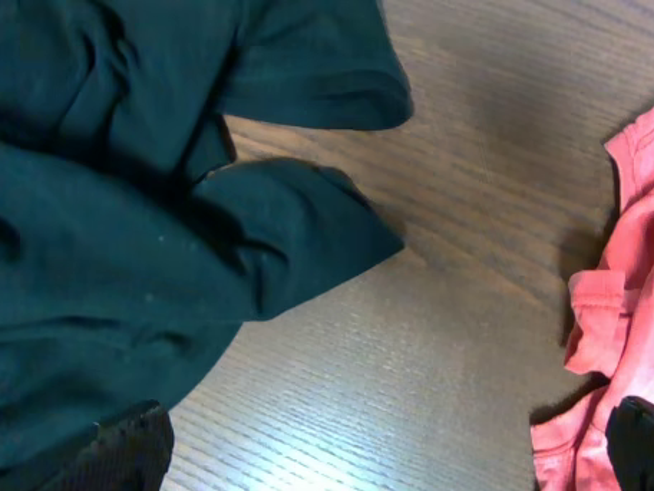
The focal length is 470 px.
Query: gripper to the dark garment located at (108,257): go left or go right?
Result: That's left.
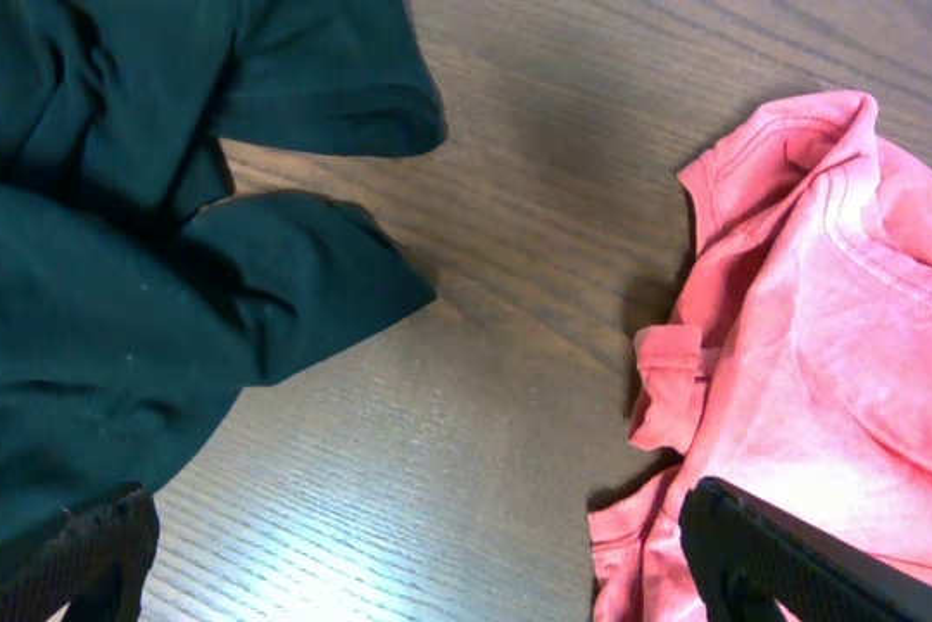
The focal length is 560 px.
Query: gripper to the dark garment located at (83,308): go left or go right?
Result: That's left.
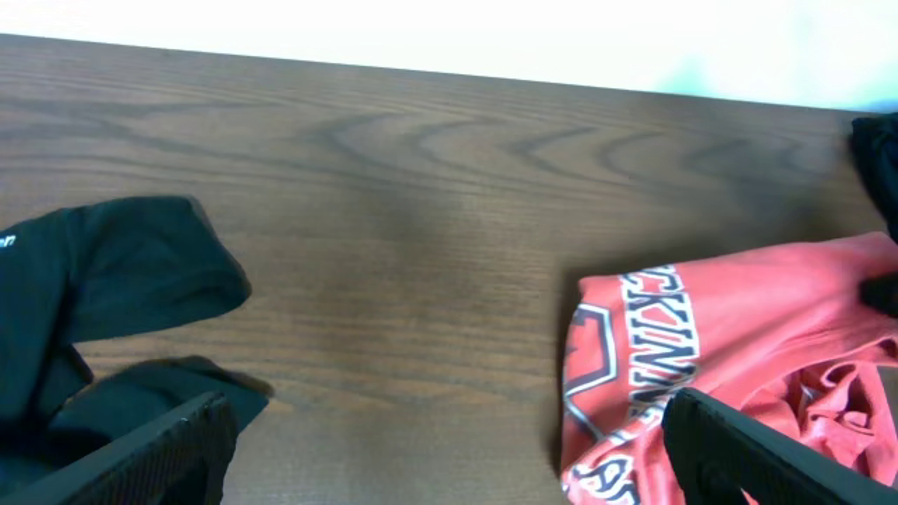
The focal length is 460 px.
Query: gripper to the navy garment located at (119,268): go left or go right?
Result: That's left.
